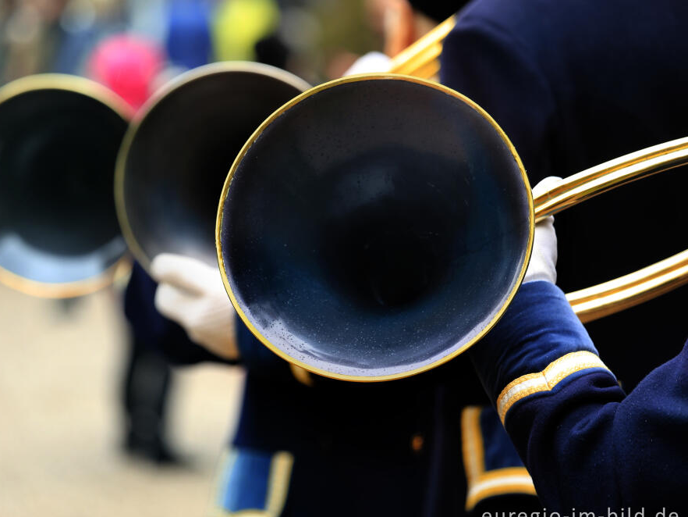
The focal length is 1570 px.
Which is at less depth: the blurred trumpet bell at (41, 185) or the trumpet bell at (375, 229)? the trumpet bell
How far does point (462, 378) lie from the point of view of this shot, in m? 1.97 meters
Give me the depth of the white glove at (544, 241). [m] 1.78 meters
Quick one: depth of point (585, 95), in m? 1.85 meters
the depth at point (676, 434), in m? 1.58 meters
